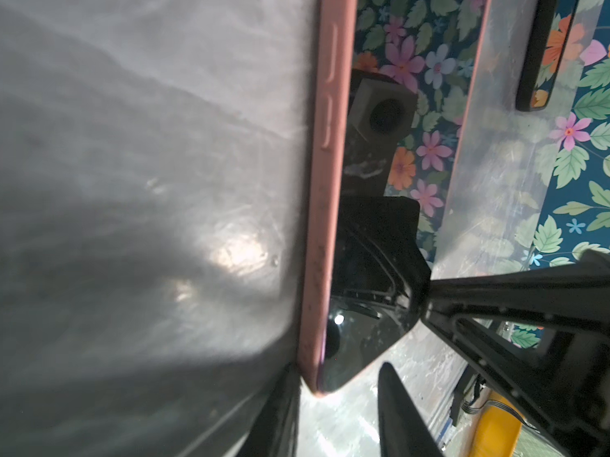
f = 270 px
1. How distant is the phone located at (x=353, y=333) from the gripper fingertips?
0.6 inches
